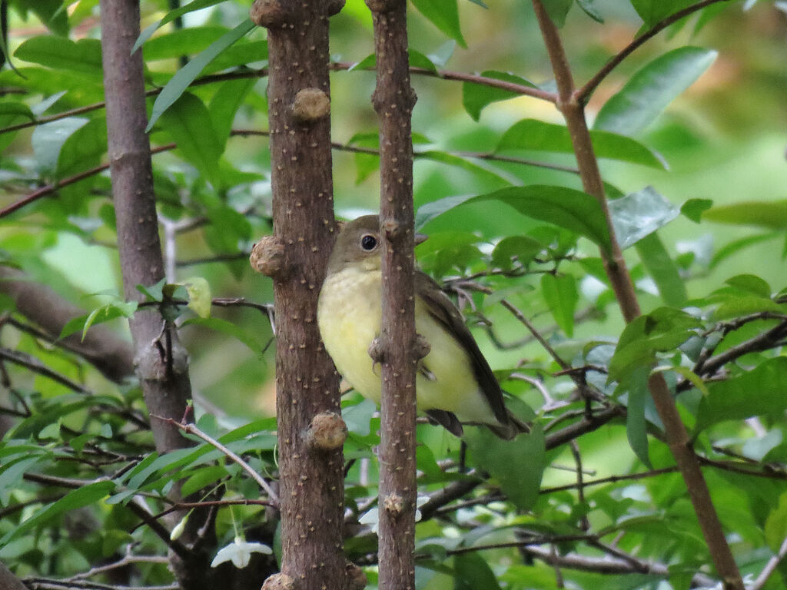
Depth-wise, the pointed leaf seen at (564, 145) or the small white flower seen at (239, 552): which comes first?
The small white flower.
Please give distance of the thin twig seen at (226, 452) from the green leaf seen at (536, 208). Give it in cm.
16.7 centimeters.
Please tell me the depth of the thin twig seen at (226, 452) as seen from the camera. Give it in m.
0.561 meters.
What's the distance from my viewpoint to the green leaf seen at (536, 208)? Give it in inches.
24.0 inches.
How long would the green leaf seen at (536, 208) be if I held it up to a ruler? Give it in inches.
3.0 inches.
